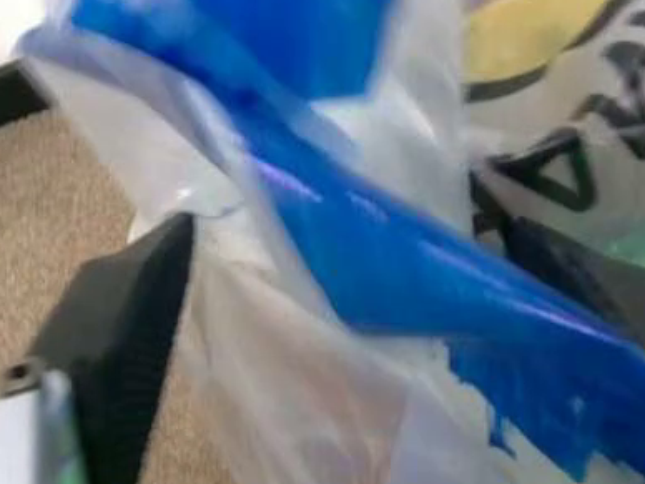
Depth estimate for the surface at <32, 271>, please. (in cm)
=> 47.3 cm
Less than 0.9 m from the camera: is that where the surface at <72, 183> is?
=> yes
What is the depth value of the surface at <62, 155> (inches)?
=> 20.9 in
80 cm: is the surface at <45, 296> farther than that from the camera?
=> no
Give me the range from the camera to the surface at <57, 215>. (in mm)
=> 499 mm
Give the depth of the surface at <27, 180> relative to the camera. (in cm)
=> 52.0 cm
